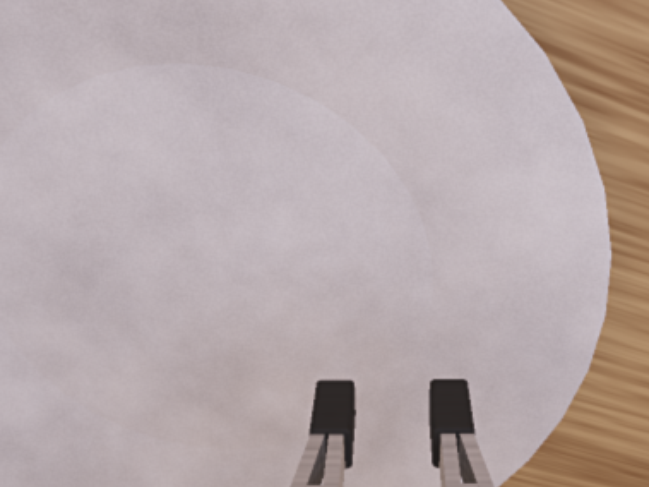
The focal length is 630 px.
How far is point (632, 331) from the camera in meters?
0.220

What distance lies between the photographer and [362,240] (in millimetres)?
204

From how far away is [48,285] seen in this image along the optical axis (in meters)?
0.224

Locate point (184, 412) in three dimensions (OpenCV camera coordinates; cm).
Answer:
(-5.0, 6.1, 24.7)

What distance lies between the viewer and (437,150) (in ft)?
0.595

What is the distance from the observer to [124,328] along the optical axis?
0.230 m

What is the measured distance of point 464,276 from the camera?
203 mm

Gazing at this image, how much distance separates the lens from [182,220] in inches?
8.14

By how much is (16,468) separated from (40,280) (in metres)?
0.079

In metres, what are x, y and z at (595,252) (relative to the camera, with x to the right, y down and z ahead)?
(0.082, 0.003, 0.184)

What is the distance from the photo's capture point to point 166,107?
189 mm
